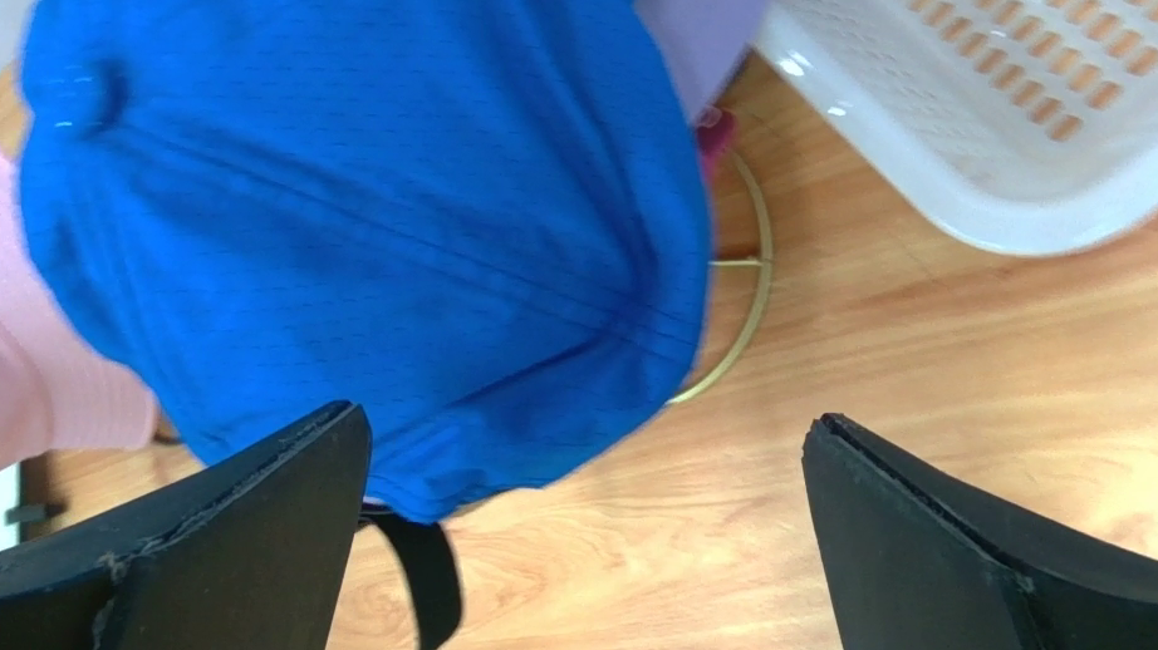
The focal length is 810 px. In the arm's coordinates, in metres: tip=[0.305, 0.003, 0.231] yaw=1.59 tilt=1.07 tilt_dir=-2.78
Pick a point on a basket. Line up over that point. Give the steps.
Basket: at (1074, 85)
Spot straight below the gripper: (865, 408)
Gap right in the image ≈ 0.081 m
Gap up in the image ≈ 0.116 m
Image right, in the arm's axes = (cos(yaw), sin(yaw)) = (cos(1.59), sin(1.59)) = (-0.019, 1.000)
Image up, in the arm's axes = (-sin(yaw), cos(yaw)) = (-1.000, -0.019)
Move = gap right * image right + gap up * image up = 0.081 * (-0.019, 1.000) + 0.116 * (-1.000, -0.019) = (-0.118, 0.079) m
Target = tip + move = (0.305, 0.003) + (-0.118, 0.079) = (0.187, 0.082) m
Distance to move = sqrt((-0.118)^2 + 0.079^2) = 0.142 m
Lined up before moving (within 0.02 m)? 0.142 >= 0.02, so no
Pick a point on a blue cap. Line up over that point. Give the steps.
Blue cap: at (356, 182)
Spot straight below the gripper: (865, 408)
Gap right in the image ≈ -0.071 m
Gap up in the image ≈ 0.058 m
Image right, in the arm's axes = (cos(yaw), sin(yaw)) = (cos(1.59), sin(1.59)) = (-0.019, 1.000)
Image up, in the arm's axes = (-sin(yaw), cos(yaw)) = (-1.000, -0.019)
Move = gap right * image right + gap up * image up = -0.071 * (-0.019, 1.000) + 0.058 * (-1.000, -0.019) = (-0.057, -0.072) m
Target = tip + move = (0.305, 0.003) + (-0.057, -0.072) = (0.248, -0.069) m
Distance to move = sqrt((-0.057)^2 + (-0.072)^2) = 0.092 m
Lined up before moving (within 0.02 m)? 0.092 >= 0.02, so no
